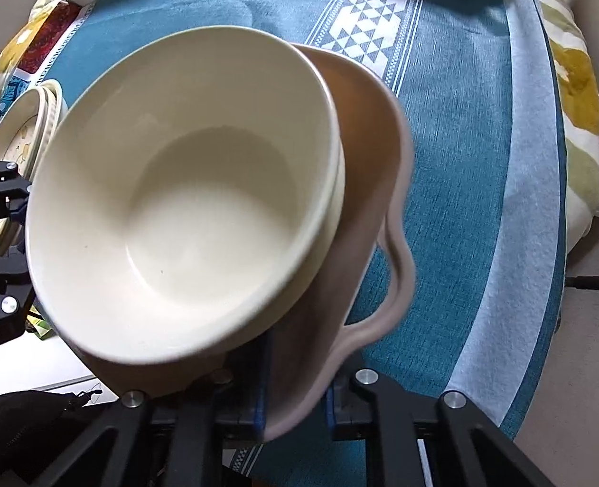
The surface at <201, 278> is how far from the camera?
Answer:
10.7 centimeters.
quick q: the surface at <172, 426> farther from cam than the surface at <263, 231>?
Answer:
No.
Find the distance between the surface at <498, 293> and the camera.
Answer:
11.6 centimeters.
